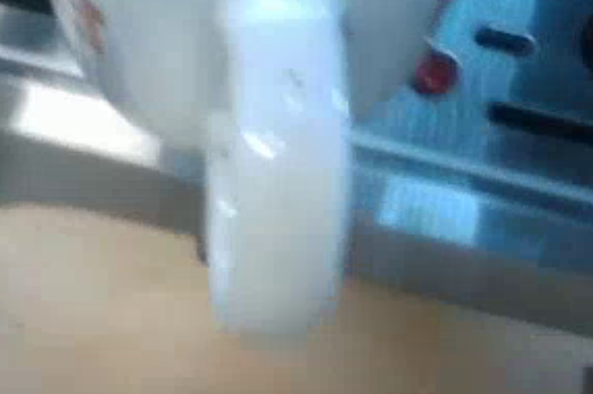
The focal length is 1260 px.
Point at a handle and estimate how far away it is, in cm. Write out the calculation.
Pixel: (278, 148)
Edges: (208, 164), (349, 164)
Size in the image = 349 - 208 = 141 px
Actual size ≈ 2.1 cm
Distance from the camera = focal length * actual size / size in the image = 1260 * 2.1 / 141 = 18.8 cm
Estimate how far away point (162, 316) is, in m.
0.307
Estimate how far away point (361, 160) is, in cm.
25.9
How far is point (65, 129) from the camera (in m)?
0.264
